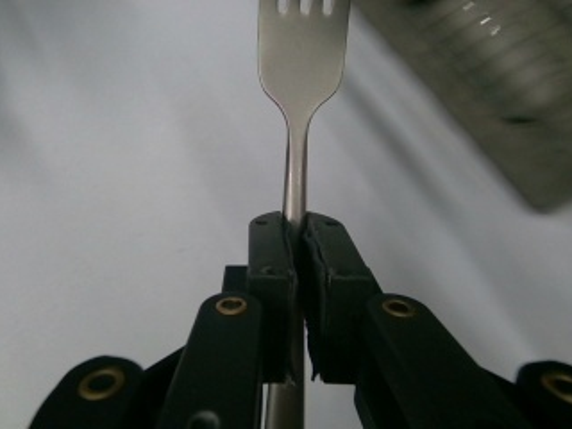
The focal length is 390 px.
Could you check which is nearer to the camera, the fork at 301,81 or the spot at 471,215? Answer: The fork at 301,81
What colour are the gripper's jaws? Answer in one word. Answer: Black
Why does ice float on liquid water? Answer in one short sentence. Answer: Ice floats because it is less dense than liquid water.
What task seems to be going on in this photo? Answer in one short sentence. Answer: The gripper is picking up or moving a fork.
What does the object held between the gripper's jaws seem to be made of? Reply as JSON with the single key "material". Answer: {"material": "metal"}
How far off is the spot at 190,236 from whoever took this picture? Answer: 17.9 cm
